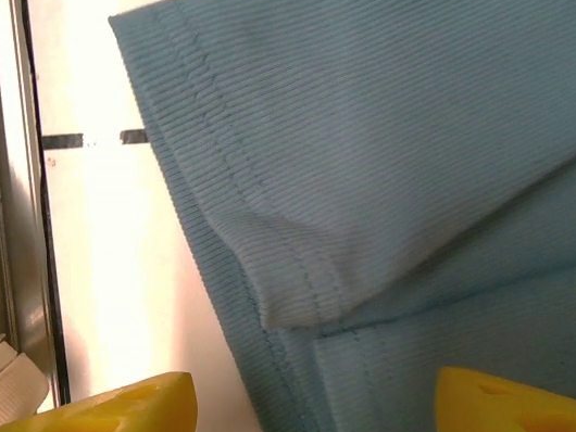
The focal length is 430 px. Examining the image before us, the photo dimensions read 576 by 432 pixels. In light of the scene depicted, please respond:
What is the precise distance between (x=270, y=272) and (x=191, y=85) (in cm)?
5.3

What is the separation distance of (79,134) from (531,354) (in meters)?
0.14

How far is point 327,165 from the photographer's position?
115mm

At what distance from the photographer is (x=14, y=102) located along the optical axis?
11.7cm

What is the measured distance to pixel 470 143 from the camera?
121 mm

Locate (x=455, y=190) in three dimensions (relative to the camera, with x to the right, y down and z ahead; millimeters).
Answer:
(47, -7, 118)

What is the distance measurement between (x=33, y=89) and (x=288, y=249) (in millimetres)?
81

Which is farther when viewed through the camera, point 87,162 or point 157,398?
point 87,162

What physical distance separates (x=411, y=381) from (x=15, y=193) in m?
0.12

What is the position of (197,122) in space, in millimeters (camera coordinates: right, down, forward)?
(-23, -24, 112)

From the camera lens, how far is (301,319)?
0.11 meters

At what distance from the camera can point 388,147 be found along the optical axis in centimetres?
11.9

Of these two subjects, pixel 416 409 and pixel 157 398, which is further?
pixel 416 409

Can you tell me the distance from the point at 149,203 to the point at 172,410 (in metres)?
0.06

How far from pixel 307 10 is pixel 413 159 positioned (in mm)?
50

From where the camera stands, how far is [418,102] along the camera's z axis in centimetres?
12.1

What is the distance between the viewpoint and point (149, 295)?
120mm

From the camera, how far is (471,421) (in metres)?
0.07

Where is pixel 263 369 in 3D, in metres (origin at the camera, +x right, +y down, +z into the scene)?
(-0.007, 0.042, 0.117)

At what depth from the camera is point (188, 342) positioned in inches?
4.75
